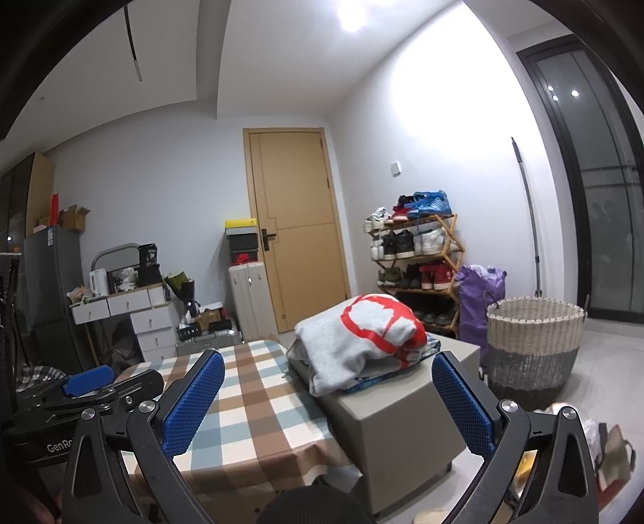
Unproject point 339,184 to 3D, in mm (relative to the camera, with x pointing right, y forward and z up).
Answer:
(113, 2562, 1028)

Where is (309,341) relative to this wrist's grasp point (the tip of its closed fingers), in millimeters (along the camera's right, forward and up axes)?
(-40, 357, -85)

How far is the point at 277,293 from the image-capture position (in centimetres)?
233.1

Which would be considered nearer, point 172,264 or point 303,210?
point 172,264

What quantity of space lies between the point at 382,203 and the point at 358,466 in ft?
6.440

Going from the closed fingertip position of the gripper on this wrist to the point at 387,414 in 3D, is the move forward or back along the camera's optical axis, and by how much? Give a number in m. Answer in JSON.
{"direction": "forward", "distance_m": 0.234}

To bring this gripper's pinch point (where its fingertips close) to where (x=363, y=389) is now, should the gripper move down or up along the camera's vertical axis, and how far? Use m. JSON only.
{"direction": "down", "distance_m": 0.166}

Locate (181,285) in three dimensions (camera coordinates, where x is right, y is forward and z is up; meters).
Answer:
(-1.168, 1.719, -0.041)

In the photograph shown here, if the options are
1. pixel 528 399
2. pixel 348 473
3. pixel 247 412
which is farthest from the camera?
pixel 528 399

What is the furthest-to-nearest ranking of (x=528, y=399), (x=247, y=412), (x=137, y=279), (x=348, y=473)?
(x=137, y=279) → (x=528, y=399) → (x=247, y=412) → (x=348, y=473)

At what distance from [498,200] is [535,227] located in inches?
10.57

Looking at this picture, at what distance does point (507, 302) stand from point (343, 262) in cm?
188.6

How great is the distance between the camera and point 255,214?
2.206 meters

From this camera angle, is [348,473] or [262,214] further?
[262,214]

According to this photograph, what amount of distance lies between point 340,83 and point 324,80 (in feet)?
0.584

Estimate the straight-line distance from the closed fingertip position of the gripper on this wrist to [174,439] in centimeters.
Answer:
9.0

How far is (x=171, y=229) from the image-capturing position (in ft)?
6.116

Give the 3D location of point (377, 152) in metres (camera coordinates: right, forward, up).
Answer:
(0.412, 1.902, 1.089)

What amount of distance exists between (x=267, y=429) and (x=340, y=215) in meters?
2.404

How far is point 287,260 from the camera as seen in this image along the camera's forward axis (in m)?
2.365

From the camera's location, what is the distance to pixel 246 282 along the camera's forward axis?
1.779 meters

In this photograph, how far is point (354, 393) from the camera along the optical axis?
0.419 meters

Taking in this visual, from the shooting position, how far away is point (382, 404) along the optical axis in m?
0.369

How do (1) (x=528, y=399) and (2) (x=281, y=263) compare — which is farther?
(2) (x=281, y=263)

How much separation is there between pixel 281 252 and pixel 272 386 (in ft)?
6.102

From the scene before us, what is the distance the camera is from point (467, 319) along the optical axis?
1.046 metres

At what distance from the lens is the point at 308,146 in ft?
7.890
